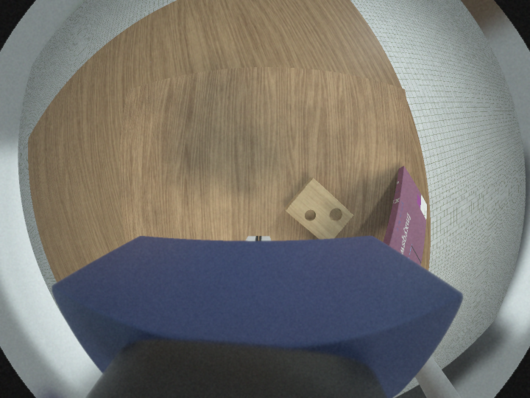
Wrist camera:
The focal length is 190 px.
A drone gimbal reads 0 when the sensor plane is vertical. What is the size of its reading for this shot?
roughly 83 degrees

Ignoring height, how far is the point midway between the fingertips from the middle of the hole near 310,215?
roughly 6 centimeters

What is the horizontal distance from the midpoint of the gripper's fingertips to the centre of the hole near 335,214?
roughly 9 centimeters

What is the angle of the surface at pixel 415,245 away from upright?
roughly 53 degrees

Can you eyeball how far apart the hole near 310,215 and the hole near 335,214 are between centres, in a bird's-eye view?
roughly 3 centimeters

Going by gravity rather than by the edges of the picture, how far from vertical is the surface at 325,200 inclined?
roughly 90 degrees

